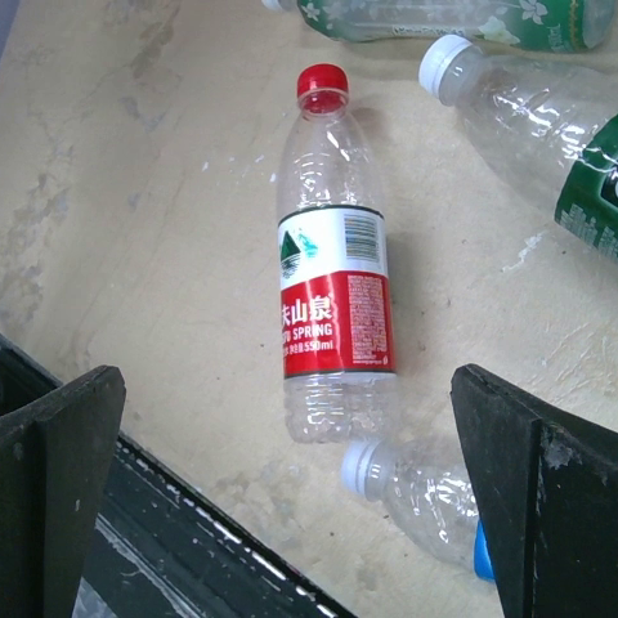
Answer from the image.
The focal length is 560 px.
Looking at the gripper camera image, is the red-and-white label at (336, 301) narrower than 10 centimetres? Write 1 for yes and 0 for no. -> 1
Is the red-labelled bottle at (332, 250) less than 8 centimetres wide? Write 1 for yes and 0 for no. -> 1
i want the red-labelled bottle at (332, 250) where the red-and-white label at (336, 301) is. how far left/right, up/down and forward/back in camera terms? -> 0.2 centimetres right, 2.7 centimetres down, 0.5 centimetres back.
